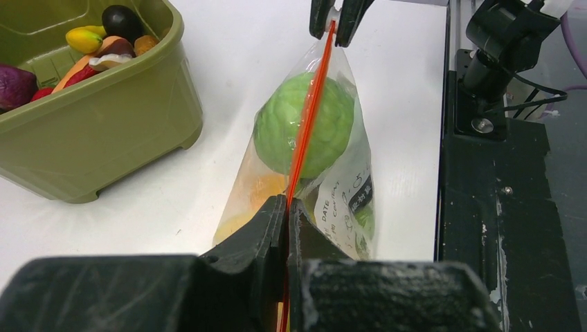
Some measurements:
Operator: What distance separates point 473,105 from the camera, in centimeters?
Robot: 45.4 cm
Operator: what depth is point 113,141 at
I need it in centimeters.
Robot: 34.1 cm
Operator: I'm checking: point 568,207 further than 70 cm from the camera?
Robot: No
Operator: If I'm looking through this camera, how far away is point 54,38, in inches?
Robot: 21.1 in
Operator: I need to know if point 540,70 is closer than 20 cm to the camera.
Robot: No
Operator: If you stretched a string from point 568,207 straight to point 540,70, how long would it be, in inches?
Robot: 10.3 in
